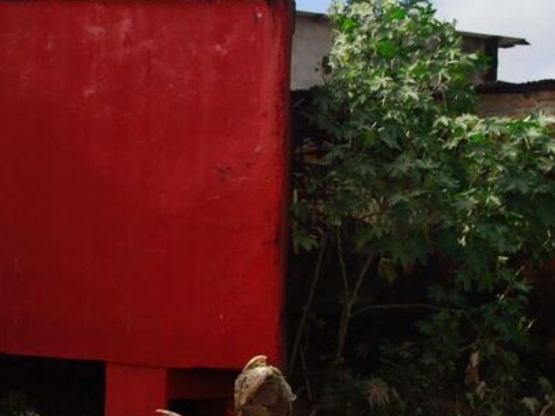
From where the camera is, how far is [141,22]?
9.45 m

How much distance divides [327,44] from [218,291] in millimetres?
7843

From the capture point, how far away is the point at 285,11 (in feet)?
30.9

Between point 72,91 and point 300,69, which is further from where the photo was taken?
point 300,69

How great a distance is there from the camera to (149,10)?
945 cm

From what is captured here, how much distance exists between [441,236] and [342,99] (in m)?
1.27

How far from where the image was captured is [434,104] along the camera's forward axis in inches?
409

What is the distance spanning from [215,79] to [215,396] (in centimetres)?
218

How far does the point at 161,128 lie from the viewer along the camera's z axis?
30.7 feet

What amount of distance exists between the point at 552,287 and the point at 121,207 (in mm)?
4201

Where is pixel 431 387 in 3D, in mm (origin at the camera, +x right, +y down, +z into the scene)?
(1178, 1385, 10904)

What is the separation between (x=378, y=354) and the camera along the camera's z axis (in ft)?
38.2

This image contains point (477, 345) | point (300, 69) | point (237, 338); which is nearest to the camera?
point (237, 338)

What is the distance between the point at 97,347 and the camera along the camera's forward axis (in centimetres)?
924

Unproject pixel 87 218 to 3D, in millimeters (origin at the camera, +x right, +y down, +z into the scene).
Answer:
(-1273, 65, 9325)

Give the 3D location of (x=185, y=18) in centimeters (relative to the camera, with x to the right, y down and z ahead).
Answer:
(-62, -127, 942)

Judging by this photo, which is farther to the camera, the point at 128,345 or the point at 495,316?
the point at 495,316

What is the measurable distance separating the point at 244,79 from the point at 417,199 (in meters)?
1.59

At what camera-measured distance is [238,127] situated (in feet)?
30.5

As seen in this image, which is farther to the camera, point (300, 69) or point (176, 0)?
point (300, 69)

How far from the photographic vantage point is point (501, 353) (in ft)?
35.7

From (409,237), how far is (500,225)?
2.21 ft

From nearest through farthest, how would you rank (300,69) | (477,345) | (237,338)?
1. (237,338)
2. (477,345)
3. (300,69)
